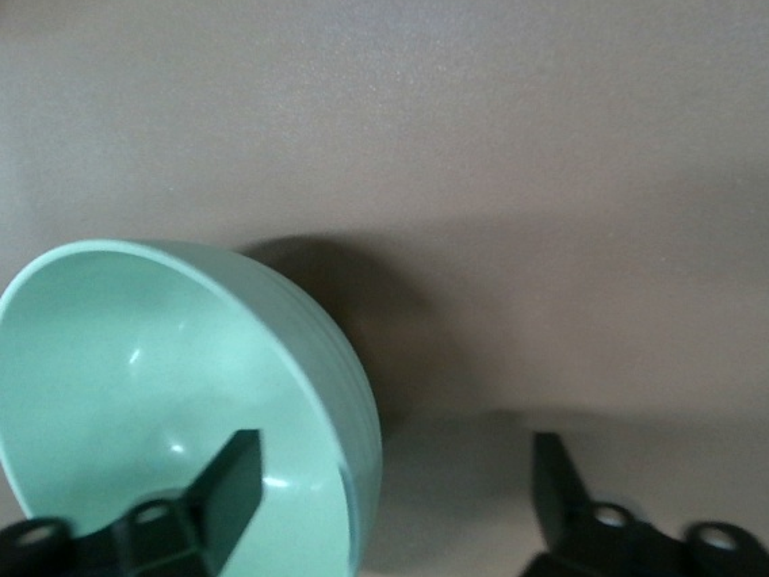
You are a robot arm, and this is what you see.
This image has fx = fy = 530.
Aligning the fingers with the green bowl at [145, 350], as seen in the wrist camera, takes a vertical move of 20 millimetres up.
Only counting the approach direction, the green bowl is forward of the fingertip plane by 41 millimetres.
The side-to-side move that centers the gripper on the green bowl is 101 millimetres to the left.
